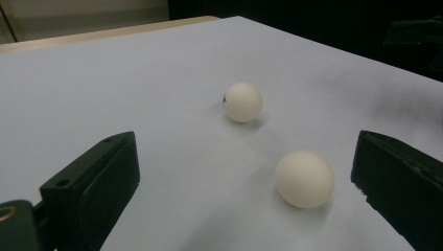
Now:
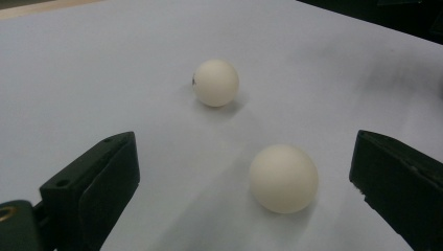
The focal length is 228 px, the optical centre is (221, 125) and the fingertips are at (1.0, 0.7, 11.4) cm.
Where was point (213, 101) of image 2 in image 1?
[241, 117]
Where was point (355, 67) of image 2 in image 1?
[364, 96]
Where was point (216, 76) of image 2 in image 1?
[245, 96]
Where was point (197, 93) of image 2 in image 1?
[227, 109]
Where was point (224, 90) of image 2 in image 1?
[250, 108]
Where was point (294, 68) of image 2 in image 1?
[309, 95]
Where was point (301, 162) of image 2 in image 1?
[321, 164]
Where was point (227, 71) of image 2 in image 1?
[254, 93]
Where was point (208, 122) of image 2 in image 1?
[234, 135]
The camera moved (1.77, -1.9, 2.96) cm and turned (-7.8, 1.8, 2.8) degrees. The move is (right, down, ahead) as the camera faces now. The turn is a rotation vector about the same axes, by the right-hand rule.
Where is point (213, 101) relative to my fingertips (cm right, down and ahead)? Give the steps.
Same point in image 1: (241, 117)
Lens distortion: small
Without the rotation = (241, 117) rotated by (7.8, -1.8, -2.8) degrees = (233, 85)
Disparity in x = 233 − 213 = 20 px
Pixels from centre = 233 − 221 = 12 px
Depth = (focal length × move right − pixels from centre × move ahead) / disparity = (228 × 1.77 − 12 × 2.96) / 20 = (403.56 − 35.52) / 20 = 368.04 / 20 = 18.4 cm
Right of the camera = (x − centre x) × depth / focal length = (213 − 221) × 18.4 / 228 = -0.6 cm
Down from the camera = (y − centre y) × depth / focal length = (101 − 125) × 18.4 / 228 = -1.9 cm
Offset = (right, down, depth) − fingertips = (-0.6, -1.9, 18.4) − (1.0, 0.7, 11.4) = (-1.6, -2.6, 7.0) cm
Between the fingers? no
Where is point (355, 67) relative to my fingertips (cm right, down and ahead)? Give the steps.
Same point in image 1: (364, 96)
Lens distortion: small
Without the rotation = (364, 96) rotated by (7.8, -1.8, -2.8) degrees = (356, 58)
Disparity in y = 58 − 67 = -9 px, too small to triangulate
Estimated depth ≈ 27.9 cm
Right of the camera ≈ 16.6 cm
Down from the camera ≈ -7.2 cm
Offset = (right, down, depth) − fingertips = (16.6, -7.2, 27.9) − (1.0, 0.7, 11.4) = (15.6, -7.9, 16.5) cm
Between the fingers? no
